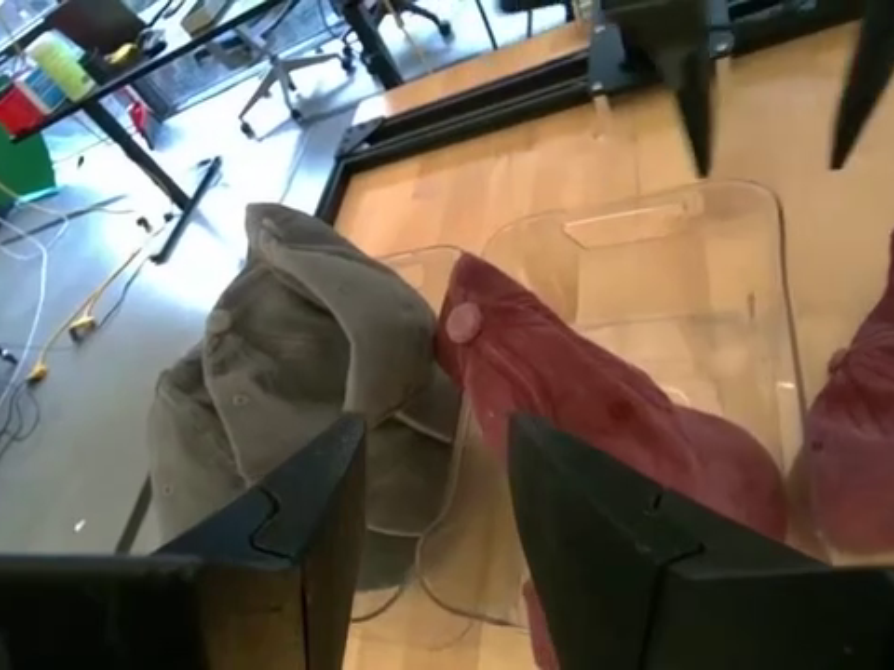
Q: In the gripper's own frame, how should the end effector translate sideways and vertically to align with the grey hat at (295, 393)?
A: left: 5.2 cm and down: 7.9 cm
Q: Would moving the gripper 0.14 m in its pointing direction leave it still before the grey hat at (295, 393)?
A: yep
